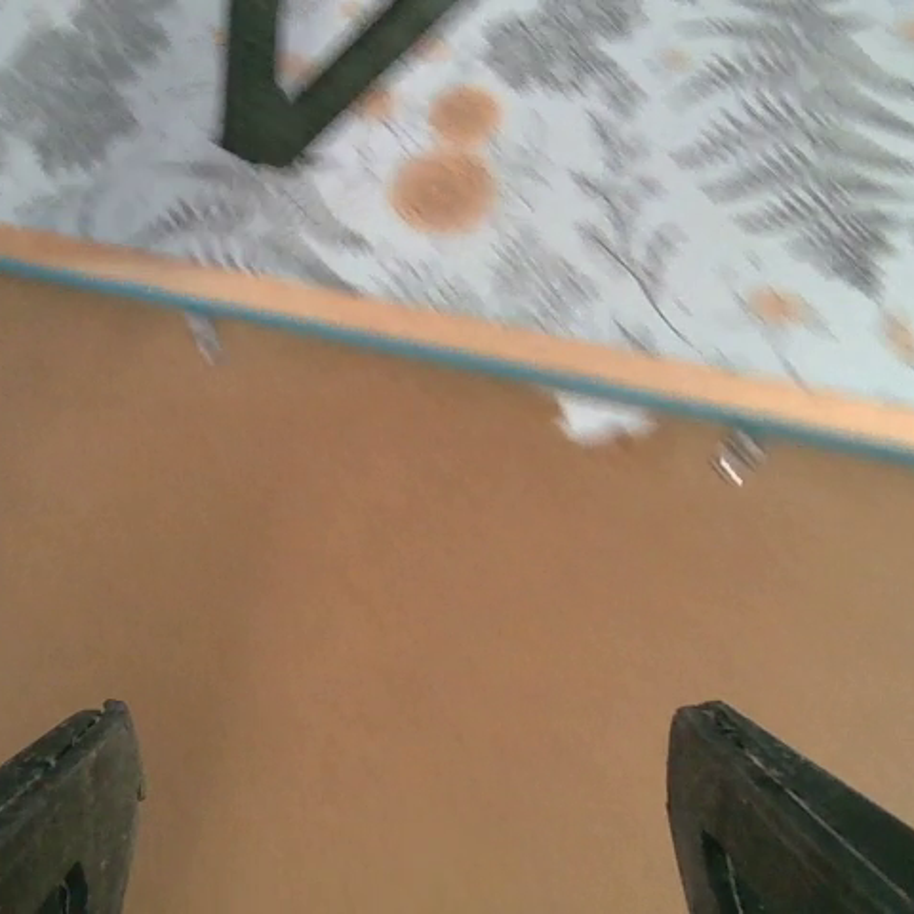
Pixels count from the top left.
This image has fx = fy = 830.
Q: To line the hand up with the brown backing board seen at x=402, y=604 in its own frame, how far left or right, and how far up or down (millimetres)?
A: Go 1 mm to the right and 77 mm down.
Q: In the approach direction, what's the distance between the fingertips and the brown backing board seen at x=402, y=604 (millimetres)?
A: Close to 138 mm.
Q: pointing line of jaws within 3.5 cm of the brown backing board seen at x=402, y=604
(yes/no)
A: no
